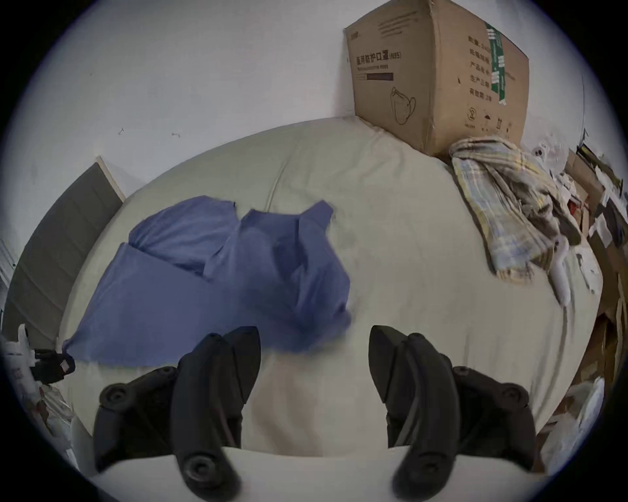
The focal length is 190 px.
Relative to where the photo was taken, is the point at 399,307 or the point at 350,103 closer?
the point at 399,307

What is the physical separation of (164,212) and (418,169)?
24.19 inches

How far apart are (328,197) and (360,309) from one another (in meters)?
0.197

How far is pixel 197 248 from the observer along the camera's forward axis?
266 millimetres

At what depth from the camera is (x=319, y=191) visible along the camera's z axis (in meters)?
0.322

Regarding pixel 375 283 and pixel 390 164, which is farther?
pixel 390 164

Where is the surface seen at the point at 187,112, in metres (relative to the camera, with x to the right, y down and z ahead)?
(-0.615, -0.676, 0.597)

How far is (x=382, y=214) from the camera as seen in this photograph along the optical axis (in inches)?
10.37

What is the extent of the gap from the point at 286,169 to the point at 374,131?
38.3 cm

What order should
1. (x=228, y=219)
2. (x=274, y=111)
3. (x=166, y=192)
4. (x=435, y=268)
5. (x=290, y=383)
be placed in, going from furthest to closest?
(x=274, y=111)
(x=166, y=192)
(x=228, y=219)
(x=435, y=268)
(x=290, y=383)

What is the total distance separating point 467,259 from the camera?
0.192 metres

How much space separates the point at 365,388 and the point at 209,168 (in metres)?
0.712

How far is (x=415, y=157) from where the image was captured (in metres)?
0.382

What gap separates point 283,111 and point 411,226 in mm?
851

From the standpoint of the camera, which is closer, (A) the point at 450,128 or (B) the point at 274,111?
(A) the point at 450,128

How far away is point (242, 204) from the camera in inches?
13.23

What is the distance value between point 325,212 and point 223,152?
0.641 meters

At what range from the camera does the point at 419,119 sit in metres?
0.370

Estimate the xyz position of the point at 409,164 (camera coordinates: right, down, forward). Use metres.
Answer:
(0.216, -0.196, 0.358)

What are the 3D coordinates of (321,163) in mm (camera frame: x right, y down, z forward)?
(17, -204, 399)

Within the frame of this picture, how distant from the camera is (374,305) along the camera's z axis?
0.180 meters

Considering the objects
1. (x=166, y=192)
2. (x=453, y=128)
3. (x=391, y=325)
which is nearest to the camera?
(x=391, y=325)

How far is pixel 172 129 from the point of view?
63.0 cm
